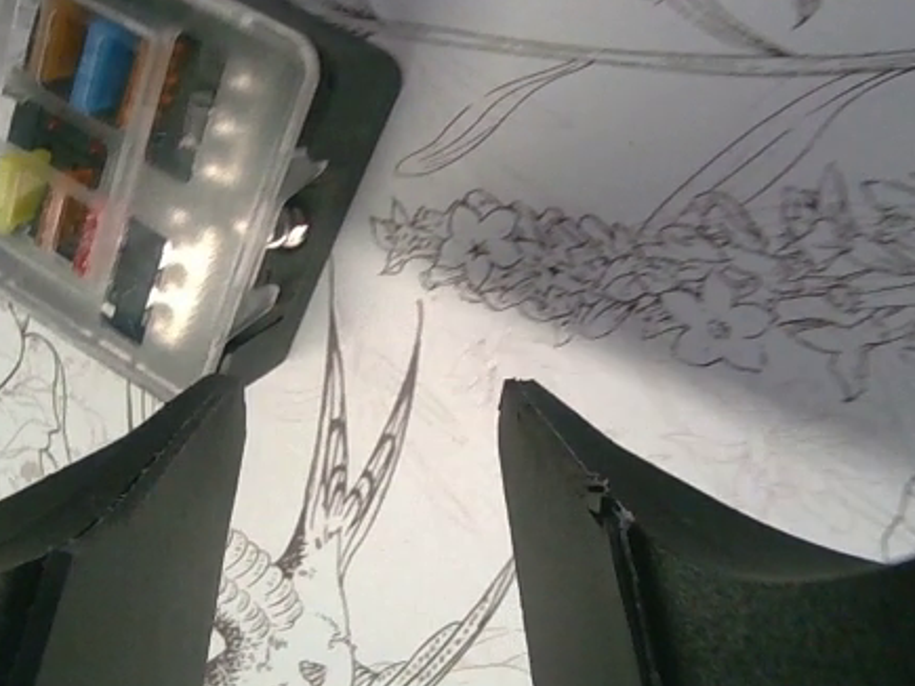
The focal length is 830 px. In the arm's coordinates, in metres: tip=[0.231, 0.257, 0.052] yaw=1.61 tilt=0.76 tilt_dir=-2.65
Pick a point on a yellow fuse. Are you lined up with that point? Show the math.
Yellow fuse: pixel (19, 171)
Where the gripper would land, going straight down: (435, 337)
Error right in the picture ≈ -0.084 m
Error up in the picture ≈ 0.038 m
Picture right, in the arm's axes = (cos(yaw), sin(yaw)) = (cos(1.61), sin(1.61)) = (-0.039, 0.999)
Picture up, in the arm's axes = (-sin(yaw), cos(yaw)) = (-0.999, -0.039)
Move = error right × picture right + error up × picture up = -0.084 × (-0.039, 0.999) + 0.038 × (-0.999, -0.039) = (-0.035, -0.085) m
Goal = tip + move = (0.231, 0.257) + (-0.035, -0.085) = (0.196, 0.172) m
Length of the move = √((-0.035)² + (-0.085)²) = 0.092 m
Lined up (within 0.02 m)? 0.092 ≥ 0.02, so no
